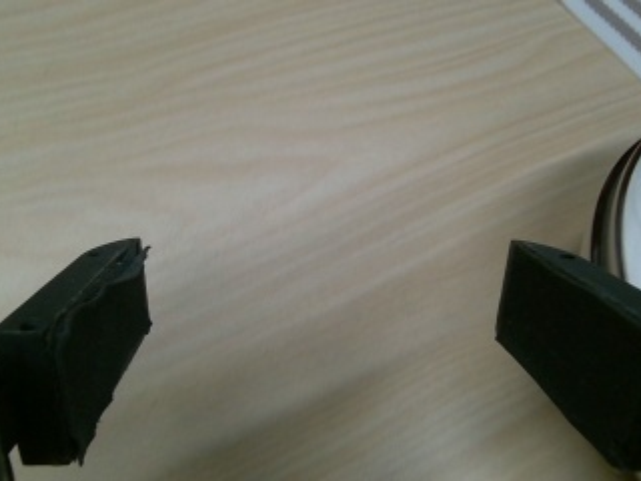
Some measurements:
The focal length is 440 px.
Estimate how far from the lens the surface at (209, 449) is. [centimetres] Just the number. 11.6
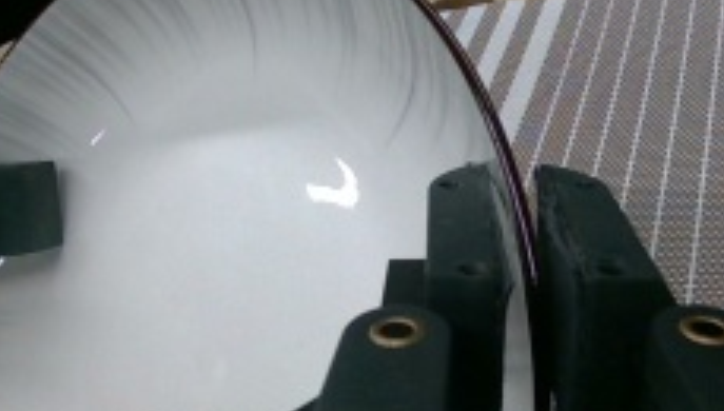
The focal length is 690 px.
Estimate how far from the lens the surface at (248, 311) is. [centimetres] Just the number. 17.9
